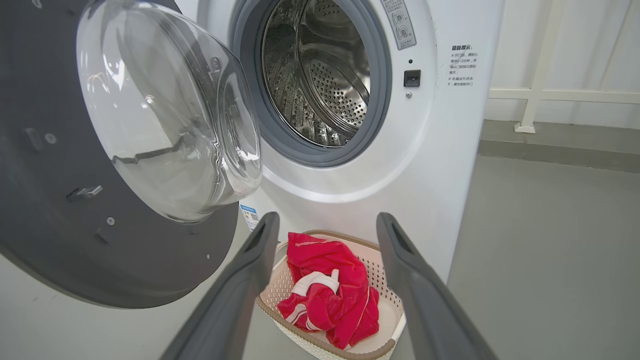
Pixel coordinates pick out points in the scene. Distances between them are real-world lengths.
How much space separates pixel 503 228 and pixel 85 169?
919mm

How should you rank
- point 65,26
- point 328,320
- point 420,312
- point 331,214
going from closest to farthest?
point 420,312, point 65,26, point 328,320, point 331,214

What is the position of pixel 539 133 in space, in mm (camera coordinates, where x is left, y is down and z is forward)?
(-955, -284, 1026)

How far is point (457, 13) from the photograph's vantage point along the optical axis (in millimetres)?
278

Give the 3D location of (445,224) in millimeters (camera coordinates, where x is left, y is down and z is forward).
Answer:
(-228, 45, 438)

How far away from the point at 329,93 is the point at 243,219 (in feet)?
1.791

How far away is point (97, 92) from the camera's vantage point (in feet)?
0.697

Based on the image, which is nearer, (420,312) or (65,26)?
(420,312)

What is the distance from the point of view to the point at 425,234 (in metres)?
0.472

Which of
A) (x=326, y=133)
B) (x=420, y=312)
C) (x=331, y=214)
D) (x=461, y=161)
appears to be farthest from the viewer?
(x=326, y=133)

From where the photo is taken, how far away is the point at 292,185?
618 millimetres

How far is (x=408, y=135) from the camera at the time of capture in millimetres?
405

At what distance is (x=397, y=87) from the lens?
1.236 feet

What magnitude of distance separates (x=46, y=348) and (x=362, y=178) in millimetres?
933

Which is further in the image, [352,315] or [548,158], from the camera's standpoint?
[548,158]

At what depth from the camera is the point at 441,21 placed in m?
0.289

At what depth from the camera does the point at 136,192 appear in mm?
247

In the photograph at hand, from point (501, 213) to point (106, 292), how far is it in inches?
37.70

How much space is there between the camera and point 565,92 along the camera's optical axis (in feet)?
3.100

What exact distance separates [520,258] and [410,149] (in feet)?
1.620

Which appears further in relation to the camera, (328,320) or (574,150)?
(574,150)

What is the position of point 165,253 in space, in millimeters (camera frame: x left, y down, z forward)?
(172, 61, 276)

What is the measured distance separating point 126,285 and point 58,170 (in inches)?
4.75
